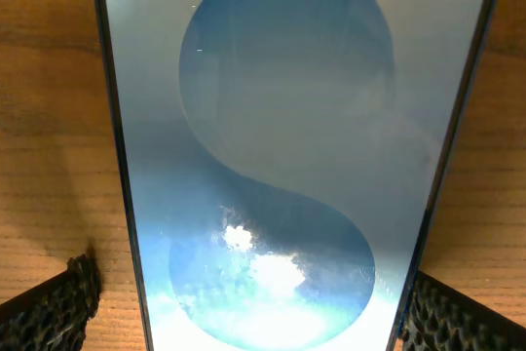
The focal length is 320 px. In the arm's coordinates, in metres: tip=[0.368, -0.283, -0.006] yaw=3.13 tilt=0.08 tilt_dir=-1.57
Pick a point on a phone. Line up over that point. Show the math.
Phone: at (288, 98)
Where the gripper would land: (241, 288)
Gap right in the image ≈ 0.009 m
Gap up in the image ≈ 0.057 m
Image right, in the arm's axes = (cos(yaw), sin(yaw)) = (cos(3.13), sin(3.13)) = (-1.000, 0.012)
Image up, in the arm's axes = (-sin(yaw), cos(yaw)) = (-0.012, -1.000)
Move = gap right × image right + gap up × image up = 0.009 × (-1.000, 0.012) + 0.057 × (-0.012, -1.000) = (-0.010, -0.057) m
Target = tip + move = (0.368, -0.283) + (-0.010, -0.057) = (0.358, -0.340) m
Distance to move = √((-0.010)² + (-0.057)²) = 0.058 m
Lined up before the move (within 0.02 m)? 0.058 ≥ 0.02, so no
